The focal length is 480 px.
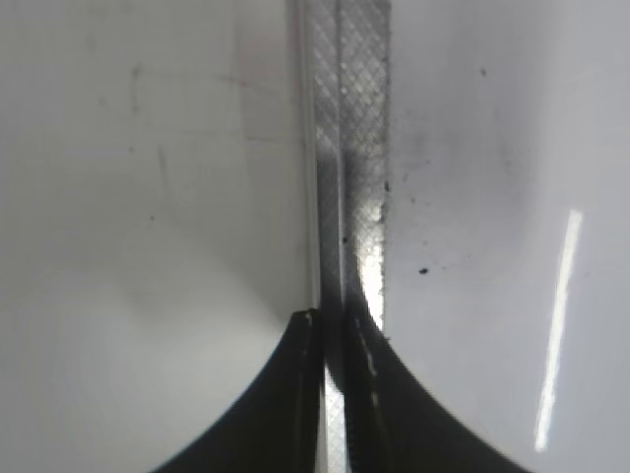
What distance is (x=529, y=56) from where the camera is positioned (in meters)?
0.10

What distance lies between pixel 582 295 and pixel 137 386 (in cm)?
11.8

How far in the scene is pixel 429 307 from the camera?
0.12m

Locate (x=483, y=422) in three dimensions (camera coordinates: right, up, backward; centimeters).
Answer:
(4.9, -5.9, -14.3)

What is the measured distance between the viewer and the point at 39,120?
0.10 metres

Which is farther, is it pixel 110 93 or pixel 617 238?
pixel 617 238

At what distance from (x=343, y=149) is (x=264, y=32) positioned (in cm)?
2.8

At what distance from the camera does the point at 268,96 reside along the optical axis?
0.330 feet

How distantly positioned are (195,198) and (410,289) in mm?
56

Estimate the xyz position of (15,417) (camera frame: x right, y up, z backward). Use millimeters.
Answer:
(-77, -50, -125)

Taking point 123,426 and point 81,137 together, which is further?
point 123,426

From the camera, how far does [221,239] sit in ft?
0.38

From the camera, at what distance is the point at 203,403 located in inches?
5.20

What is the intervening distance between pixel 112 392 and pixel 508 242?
10.7 centimetres

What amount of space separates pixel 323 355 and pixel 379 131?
0.155 feet

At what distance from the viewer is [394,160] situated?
0.345 feet

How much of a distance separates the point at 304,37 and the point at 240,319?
0.07 m

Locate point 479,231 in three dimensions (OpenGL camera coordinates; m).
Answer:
(0.039, -0.002, -0.114)

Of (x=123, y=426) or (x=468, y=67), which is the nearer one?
(x=468, y=67)

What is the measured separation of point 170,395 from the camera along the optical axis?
0.13m

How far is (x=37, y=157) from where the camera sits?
10.4 cm
